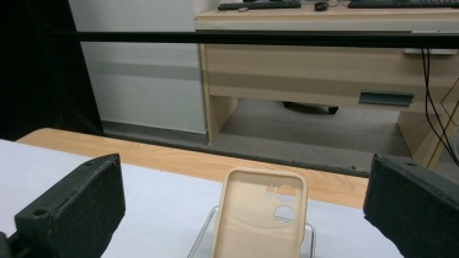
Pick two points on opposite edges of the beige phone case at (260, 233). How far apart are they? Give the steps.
Physical size: about 7.9 cm
Edge pixels: (215, 230), (301, 237)
Size in pixels = sqrt((301 - 215)^2 + (237 - 230)^2) = 86 px
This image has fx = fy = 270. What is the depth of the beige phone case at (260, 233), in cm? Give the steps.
Distance from the camera = focal length * physical size / size in pixels = 270 * 7.9 / 86 = 24.8 cm
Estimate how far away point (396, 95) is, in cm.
119.6
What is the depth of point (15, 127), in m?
1.370
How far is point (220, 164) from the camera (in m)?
0.482
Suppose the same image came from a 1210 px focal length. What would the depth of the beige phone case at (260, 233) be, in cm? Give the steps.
Distance from the camera = focal length * physical size / size in pixels = 1210 * 7.9 / 86 = 111.2 cm
